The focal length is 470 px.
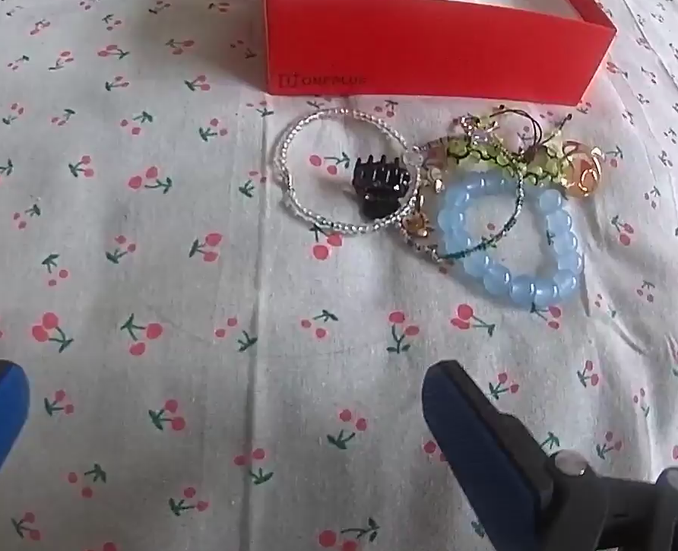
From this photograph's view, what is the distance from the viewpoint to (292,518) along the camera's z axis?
5.39 inches

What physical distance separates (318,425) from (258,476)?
0.083ft

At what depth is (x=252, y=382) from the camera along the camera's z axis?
0.151 metres

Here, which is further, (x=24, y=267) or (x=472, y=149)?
(x=472, y=149)

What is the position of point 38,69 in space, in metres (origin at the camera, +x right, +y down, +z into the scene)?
(-0.156, -0.111, 0.194)

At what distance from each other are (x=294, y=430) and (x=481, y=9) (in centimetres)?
18.2

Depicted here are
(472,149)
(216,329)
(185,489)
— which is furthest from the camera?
(472,149)

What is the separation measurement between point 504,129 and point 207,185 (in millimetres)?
148

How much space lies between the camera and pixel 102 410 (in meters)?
0.139

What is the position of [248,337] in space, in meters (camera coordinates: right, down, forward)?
(-0.031, 0.021, 0.158)

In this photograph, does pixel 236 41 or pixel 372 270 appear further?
pixel 236 41

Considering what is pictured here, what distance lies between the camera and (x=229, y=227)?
178mm

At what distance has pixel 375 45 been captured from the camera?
0.619 ft

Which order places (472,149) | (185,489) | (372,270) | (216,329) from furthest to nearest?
(472,149), (372,270), (216,329), (185,489)

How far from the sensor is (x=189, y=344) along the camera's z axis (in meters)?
0.153

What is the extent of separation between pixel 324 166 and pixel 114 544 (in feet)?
0.554

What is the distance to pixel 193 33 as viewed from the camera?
0.213m

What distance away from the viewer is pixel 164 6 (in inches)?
8.67

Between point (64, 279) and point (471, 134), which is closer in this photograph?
point (64, 279)

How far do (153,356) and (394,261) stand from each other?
9.7 centimetres

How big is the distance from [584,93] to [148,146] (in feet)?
0.765

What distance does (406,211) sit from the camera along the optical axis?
0.192 m

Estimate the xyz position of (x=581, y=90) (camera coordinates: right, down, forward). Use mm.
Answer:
(142, -96, 223)
